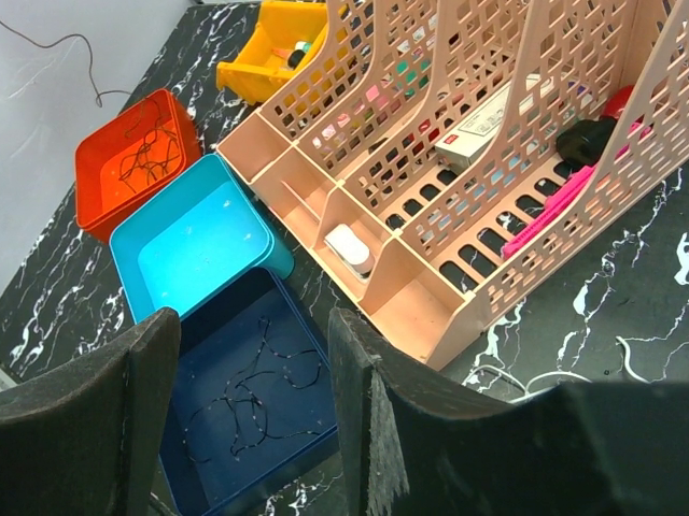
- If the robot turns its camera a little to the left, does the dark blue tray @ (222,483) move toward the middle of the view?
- Yes.
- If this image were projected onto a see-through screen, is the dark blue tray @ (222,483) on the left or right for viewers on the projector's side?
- Left.
